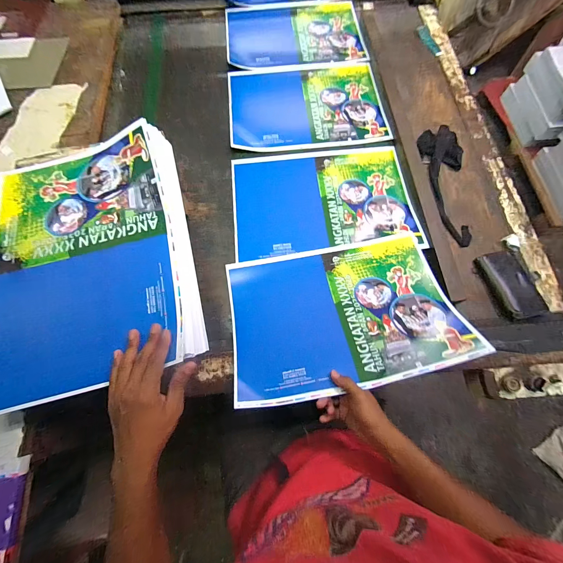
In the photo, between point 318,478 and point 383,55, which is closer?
point 318,478

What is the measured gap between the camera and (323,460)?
19.12 inches

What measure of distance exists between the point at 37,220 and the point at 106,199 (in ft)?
0.42

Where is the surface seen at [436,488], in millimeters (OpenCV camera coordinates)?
(224, 299, 391)

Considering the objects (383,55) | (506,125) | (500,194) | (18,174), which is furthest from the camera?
(506,125)

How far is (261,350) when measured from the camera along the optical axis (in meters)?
0.54

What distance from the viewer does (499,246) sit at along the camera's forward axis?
646mm

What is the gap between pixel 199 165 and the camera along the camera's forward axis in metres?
0.74

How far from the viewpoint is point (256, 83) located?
2.767 ft

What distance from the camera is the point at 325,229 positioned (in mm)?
662

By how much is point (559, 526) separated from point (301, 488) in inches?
54.93

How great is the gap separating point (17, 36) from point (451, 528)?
4.825 ft

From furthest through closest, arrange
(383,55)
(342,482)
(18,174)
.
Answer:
(383,55) → (18,174) → (342,482)

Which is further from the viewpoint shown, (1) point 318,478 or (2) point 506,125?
(2) point 506,125

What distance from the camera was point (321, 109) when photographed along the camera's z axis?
0.80m

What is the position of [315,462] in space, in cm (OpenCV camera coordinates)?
(6.1, 32.5, 48.5)

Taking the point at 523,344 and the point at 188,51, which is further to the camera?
the point at 188,51

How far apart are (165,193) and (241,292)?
9.97 inches

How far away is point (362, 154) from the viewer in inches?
29.27

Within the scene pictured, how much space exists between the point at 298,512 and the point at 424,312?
40.6cm

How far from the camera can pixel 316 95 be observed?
2.677 ft

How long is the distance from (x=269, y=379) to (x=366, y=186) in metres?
0.54

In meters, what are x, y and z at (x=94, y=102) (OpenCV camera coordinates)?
(-0.486, -0.463, 0.702)
